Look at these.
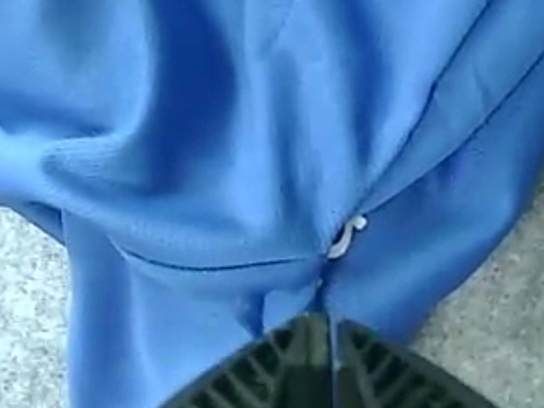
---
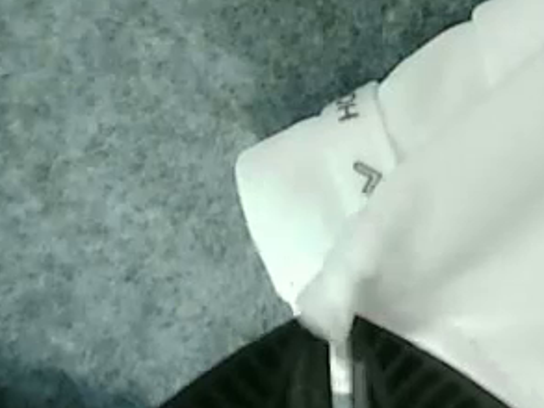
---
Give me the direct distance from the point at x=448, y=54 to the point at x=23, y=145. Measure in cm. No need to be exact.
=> 8
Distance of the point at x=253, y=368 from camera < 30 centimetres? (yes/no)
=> Yes.
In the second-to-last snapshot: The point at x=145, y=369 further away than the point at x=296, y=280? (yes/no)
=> Yes.
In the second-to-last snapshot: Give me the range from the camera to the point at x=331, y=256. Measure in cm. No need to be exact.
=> 18
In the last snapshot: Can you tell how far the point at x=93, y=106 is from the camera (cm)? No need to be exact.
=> 16
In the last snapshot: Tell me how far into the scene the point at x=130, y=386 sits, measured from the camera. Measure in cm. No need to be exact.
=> 19
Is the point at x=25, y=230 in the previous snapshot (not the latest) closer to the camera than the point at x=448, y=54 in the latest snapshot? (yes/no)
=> No.
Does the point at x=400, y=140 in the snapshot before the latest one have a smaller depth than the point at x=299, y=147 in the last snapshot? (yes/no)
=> No.
